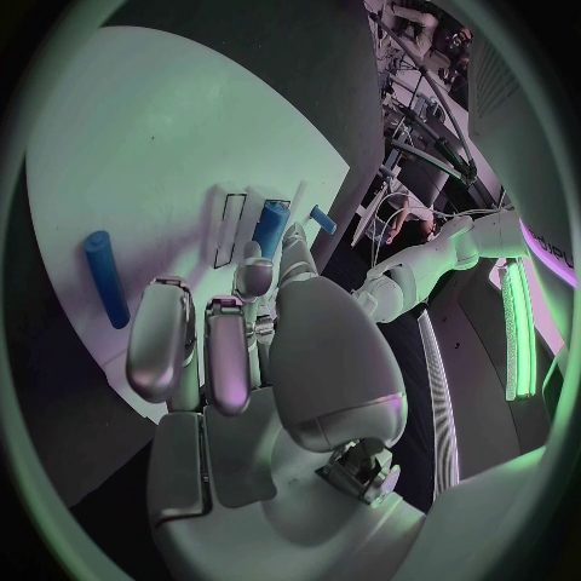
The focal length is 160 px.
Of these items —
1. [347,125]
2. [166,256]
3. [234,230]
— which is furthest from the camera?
[347,125]

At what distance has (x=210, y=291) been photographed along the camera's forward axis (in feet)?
0.521

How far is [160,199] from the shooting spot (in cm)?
7.2

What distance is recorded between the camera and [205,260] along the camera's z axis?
5.17 inches

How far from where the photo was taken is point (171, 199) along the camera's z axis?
0.256ft

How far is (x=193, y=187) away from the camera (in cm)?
8.6

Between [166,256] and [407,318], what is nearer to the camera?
[166,256]

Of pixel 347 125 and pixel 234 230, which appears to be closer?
pixel 234 230

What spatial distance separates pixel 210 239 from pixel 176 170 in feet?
0.178

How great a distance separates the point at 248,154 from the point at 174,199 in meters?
0.060

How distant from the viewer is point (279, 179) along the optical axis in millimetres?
148

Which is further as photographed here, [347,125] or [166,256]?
[347,125]

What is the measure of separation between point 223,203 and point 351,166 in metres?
0.306

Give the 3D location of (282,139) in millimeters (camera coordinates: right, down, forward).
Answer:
(-3, -105, 120)

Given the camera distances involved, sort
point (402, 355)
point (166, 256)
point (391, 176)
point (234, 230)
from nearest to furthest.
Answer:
1. point (166, 256)
2. point (234, 230)
3. point (391, 176)
4. point (402, 355)

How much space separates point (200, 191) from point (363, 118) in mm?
290

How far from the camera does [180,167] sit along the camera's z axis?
72mm

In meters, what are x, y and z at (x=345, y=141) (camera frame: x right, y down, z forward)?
(0.094, -0.188, 0.206)

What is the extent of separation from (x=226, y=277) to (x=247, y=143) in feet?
0.362

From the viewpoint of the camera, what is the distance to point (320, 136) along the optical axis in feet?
0.509

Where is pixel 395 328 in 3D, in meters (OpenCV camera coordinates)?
(1.450, 0.416, 1.855)

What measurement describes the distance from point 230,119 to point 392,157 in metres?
1.431

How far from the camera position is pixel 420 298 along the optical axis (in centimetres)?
31.2
